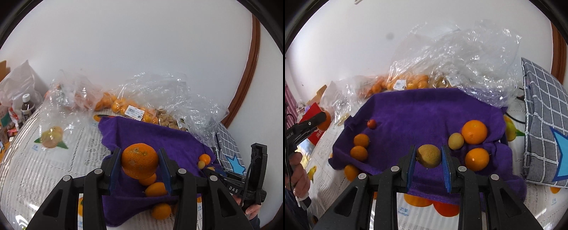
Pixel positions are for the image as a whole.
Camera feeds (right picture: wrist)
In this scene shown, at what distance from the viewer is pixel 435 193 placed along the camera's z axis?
0.10 meters

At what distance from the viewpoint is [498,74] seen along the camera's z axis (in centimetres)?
18.2

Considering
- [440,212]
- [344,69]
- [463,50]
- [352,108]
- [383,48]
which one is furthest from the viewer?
[344,69]

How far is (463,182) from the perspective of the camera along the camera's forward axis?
0.217ft

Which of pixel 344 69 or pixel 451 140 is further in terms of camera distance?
pixel 344 69

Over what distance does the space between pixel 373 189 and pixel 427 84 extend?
297 millimetres

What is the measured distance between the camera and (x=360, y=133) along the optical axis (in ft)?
0.78

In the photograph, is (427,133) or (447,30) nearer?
(427,133)

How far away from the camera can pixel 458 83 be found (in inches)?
9.12

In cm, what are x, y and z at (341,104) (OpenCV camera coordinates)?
(-33.9, -6.2, 31.9)

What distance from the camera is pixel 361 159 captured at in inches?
6.39

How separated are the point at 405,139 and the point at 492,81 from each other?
21.9cm

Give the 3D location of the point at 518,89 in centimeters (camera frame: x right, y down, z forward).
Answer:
(18.0, -6.3, 15.7)

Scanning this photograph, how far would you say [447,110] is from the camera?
23.1cm

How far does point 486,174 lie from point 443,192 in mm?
66

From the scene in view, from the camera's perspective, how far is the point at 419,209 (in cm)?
11.1

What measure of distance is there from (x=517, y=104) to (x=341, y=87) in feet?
1.77
